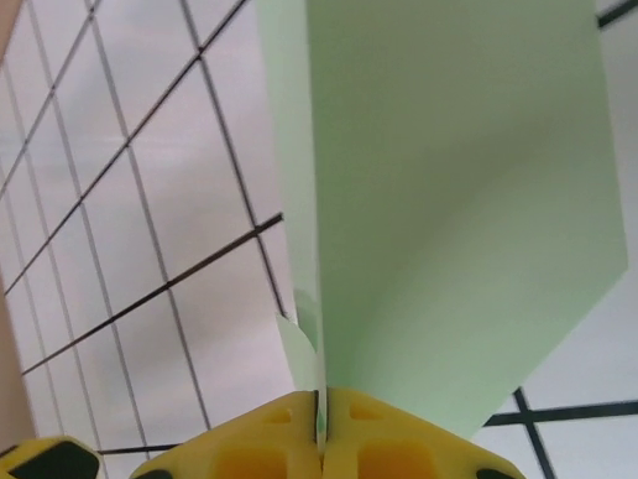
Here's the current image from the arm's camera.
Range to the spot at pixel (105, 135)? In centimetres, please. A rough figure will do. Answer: 34 centimetres
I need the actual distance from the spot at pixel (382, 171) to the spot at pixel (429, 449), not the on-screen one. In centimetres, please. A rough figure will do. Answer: 11 centimetres
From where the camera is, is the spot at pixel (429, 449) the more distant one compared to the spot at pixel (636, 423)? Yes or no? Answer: no
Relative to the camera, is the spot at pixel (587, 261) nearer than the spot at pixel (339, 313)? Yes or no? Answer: yes
